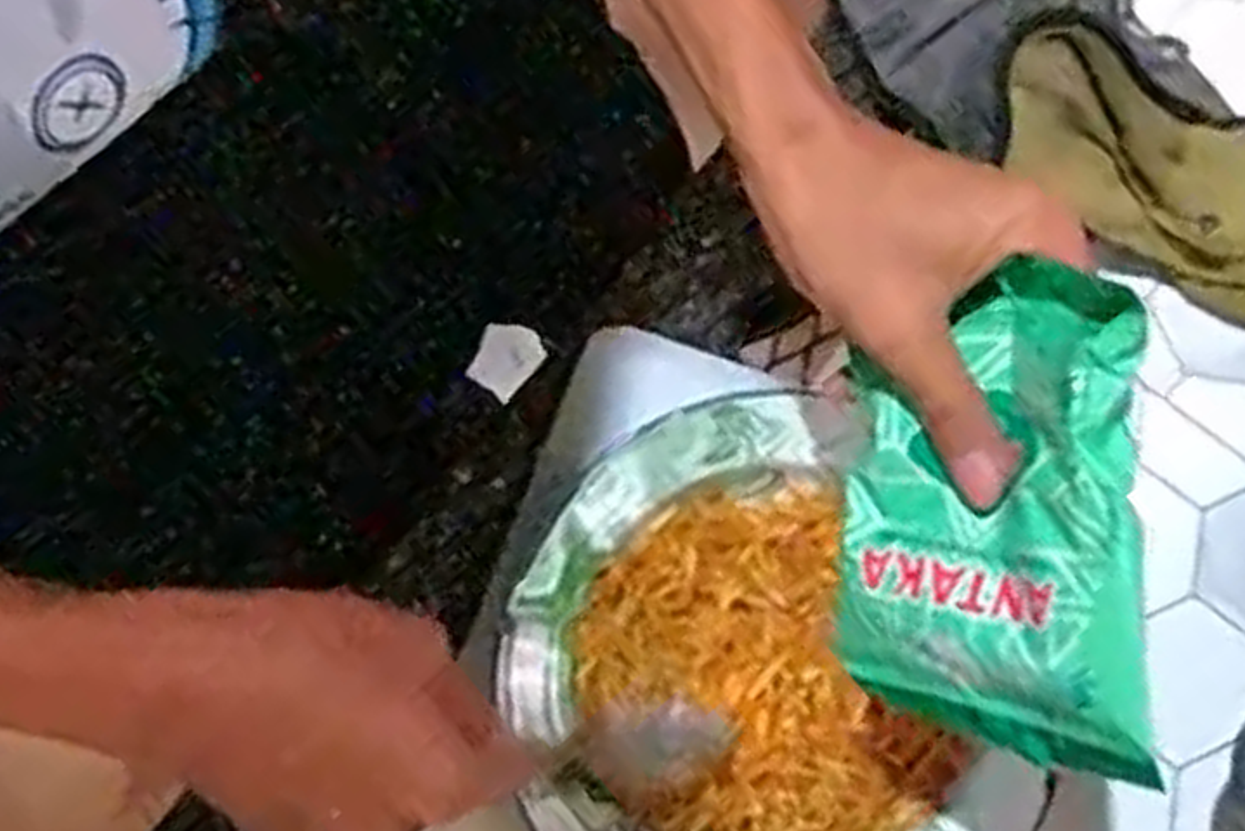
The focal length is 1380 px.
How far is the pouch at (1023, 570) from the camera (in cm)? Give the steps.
Edge pixels: (1020, 257), (1036, 766)
Real size: about 14.6 cm
Apparent size = sqrt((1036 - 1020)^2 + (766 - 257)^2) = 509 px
Distance = focal length * real size / apparent size = 1380 * 14.6 / 509 = 39.6 cm
